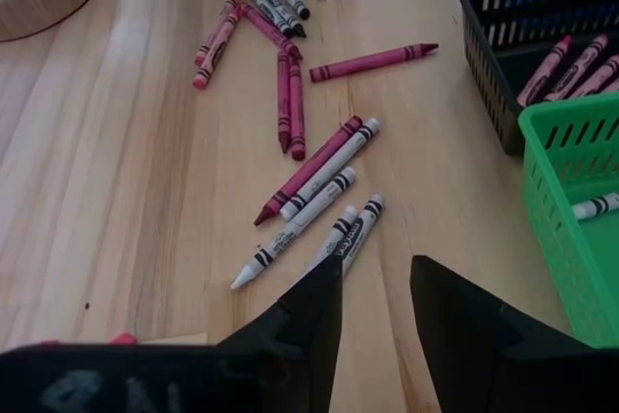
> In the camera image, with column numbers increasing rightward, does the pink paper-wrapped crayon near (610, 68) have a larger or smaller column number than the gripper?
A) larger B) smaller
A
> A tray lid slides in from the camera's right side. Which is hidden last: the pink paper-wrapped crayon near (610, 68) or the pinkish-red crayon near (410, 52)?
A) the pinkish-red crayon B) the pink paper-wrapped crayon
A
